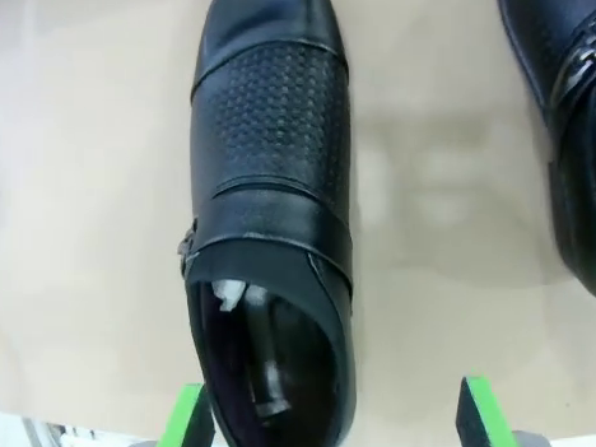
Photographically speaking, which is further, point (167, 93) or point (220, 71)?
point (167, 93)

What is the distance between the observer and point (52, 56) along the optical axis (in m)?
0.275

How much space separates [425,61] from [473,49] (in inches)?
1.10

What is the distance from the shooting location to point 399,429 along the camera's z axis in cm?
27.6

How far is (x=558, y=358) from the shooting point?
0.818 feet

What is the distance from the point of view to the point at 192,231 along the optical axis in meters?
0.198

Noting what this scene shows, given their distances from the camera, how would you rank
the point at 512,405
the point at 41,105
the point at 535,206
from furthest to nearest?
the point at 41,105, the point at 512,405, the point at 535,206

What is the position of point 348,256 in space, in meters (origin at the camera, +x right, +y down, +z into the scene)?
(0.022, 0.014, 0.202)

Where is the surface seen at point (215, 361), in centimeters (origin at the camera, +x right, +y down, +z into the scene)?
(-3.6, 5.8, 18.9)

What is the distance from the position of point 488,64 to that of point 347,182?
4.25 inches

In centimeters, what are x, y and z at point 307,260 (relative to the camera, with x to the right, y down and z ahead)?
(0.4, 1.4, 18.1)

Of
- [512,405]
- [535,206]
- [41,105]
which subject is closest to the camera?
[535,206]

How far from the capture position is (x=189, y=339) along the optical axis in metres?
0.290

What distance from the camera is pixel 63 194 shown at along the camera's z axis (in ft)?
0.951

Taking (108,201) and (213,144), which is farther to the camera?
(108,201)

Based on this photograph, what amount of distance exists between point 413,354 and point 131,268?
18.7cm

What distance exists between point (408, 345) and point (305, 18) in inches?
7.56

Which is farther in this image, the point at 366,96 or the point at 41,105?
the point at 41,105

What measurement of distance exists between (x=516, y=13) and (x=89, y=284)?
313mm

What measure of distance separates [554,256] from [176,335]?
24.2 cm

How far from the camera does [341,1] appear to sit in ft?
0.785

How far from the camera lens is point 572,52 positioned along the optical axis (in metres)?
0.166

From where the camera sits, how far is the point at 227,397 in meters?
0.190
